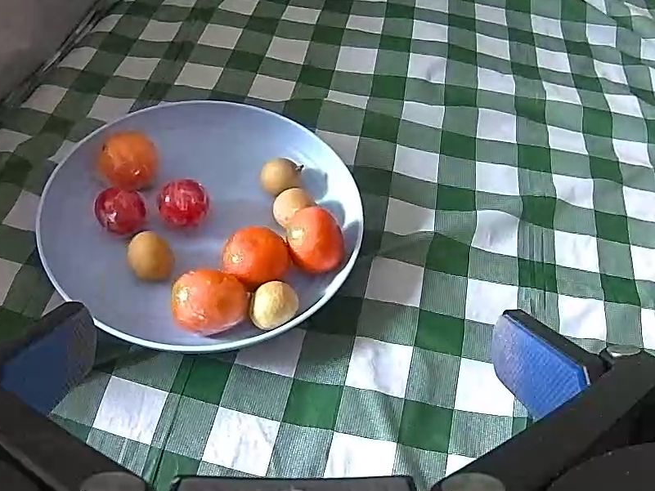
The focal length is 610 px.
**To centre the red fruit located at (122, 212), which direction would be productive to pan, right or left? Answer in JSON.**
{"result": "left"}

**To list the red fruit located at (122, 212) ahead of the small yellow fruit located at (276, 304) when naming things across the image from one edge to the other, which edge, right or left, do you begin at? Answer in JSON.**
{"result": "left"}

